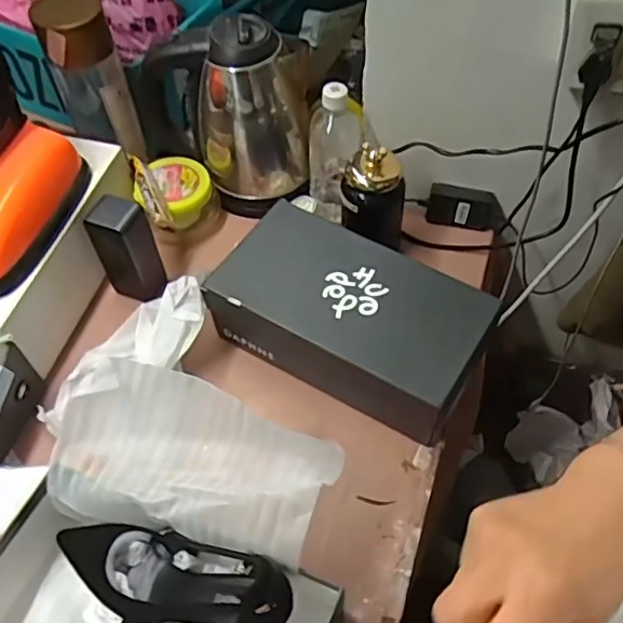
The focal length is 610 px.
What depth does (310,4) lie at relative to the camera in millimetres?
779

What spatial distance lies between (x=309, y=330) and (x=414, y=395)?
12.9cm

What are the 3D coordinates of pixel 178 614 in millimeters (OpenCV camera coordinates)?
(-118, 270, 524)

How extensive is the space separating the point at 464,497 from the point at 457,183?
52.1 centimetres

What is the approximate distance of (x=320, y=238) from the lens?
0.704 m

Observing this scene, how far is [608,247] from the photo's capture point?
2.639ft

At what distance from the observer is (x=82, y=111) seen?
86.8 cm

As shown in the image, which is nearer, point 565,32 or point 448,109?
point 565,32

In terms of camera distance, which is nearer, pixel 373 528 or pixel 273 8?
pixel 373 528

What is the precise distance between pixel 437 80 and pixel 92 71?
0.418m

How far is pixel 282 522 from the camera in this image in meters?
0.509

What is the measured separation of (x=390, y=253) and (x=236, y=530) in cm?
35.0

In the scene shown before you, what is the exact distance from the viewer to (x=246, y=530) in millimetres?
510

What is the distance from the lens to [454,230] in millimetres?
841

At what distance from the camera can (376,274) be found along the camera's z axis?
26.86 inches

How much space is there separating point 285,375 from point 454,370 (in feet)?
0.700

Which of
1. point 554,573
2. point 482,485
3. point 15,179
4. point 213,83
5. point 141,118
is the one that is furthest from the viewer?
point 482,485

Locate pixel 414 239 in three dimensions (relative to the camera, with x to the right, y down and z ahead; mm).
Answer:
(142, -96, 845)

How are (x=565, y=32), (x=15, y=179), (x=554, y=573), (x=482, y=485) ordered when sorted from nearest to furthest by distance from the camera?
(x=554, y=573) < (x=565, y=32) < (x=15, y=179) < (x=482, y=485)

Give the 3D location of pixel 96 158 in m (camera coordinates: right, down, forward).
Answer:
(-0.259, -0.182, 0.784)

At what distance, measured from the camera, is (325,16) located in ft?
2.564

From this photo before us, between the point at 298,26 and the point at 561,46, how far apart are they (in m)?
0.340

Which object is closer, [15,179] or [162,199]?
[15,179]
